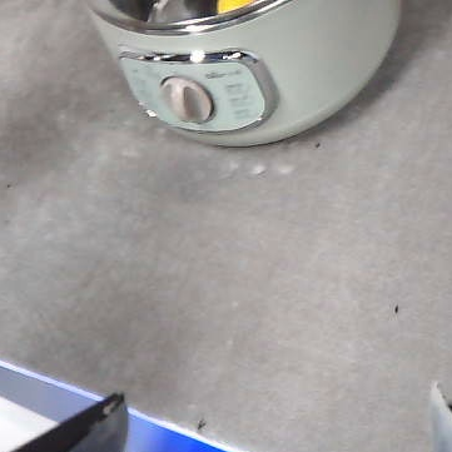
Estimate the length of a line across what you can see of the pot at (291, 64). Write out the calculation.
Physical size ~ 19.8 cm
Edge pixels: (123, 73), (376, 73)
Size in pixels = 376 - 123 = 253 px
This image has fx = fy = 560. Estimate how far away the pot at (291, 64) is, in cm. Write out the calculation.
Distance from the camera = focal length * physical size / size in pixels = 560 * 19.8 / 253 = 43.8 cm
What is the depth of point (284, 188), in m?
0.464
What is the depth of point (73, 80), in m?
0.572
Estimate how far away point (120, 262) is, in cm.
47.0
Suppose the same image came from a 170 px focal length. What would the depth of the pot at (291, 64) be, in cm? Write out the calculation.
Distance from the camera = focal length * physical size / size in pixels = 170 * 19.8 / 253 = 13.3 cm
